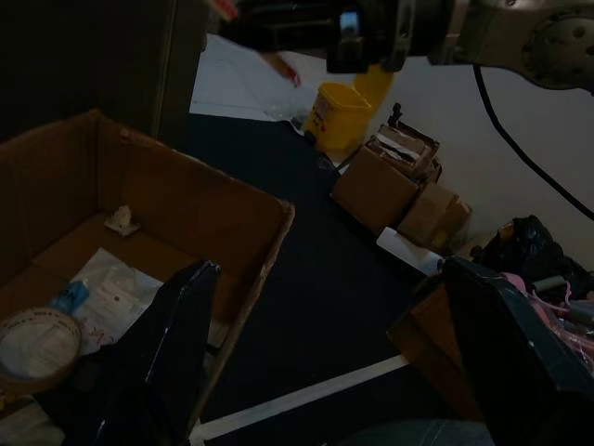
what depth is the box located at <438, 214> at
48.2 inches.
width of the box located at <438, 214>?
6.7 inches.
